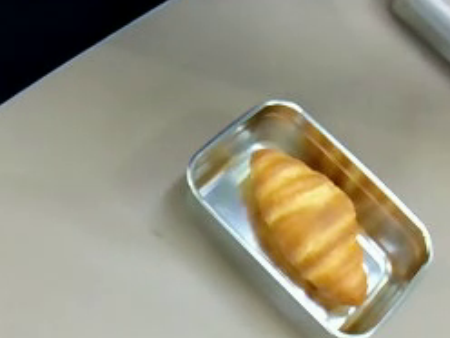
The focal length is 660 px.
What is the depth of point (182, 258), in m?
0.510
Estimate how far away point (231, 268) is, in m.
0.513
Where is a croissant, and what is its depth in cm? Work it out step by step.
Location: (302, 217)
Endpoints: (293, 157), (317, 300)
Size in pixels = sqrt((317 - 293)^2 + (300 - 157)^2) = 145 px
Physical size ≈ 11.6 cm
Depth = focal length * physical size / size in pixels = 660 * 11.6 / 145 = 52.8 cm
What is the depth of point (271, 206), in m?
0.505
